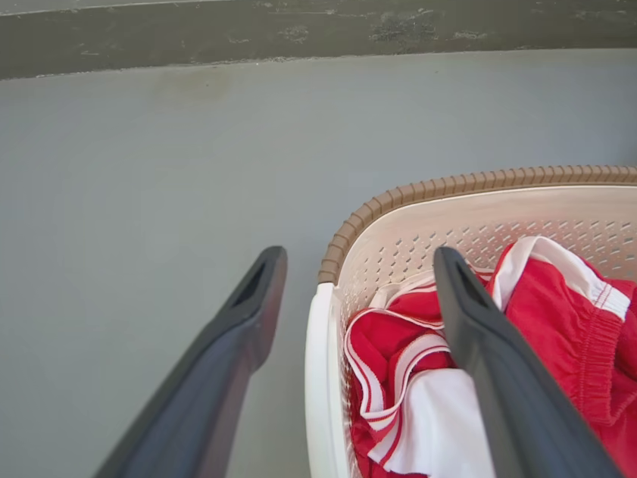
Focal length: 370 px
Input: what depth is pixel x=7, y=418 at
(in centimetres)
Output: 29.4 cm
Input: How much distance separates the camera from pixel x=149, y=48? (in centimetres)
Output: 41.2 cm
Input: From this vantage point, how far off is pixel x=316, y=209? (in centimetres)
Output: 35.2 cm
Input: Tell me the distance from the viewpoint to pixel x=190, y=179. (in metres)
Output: 0.377 m
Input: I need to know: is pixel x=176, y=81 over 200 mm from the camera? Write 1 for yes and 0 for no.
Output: 1
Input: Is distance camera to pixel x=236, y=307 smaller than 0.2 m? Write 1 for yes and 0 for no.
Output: 1
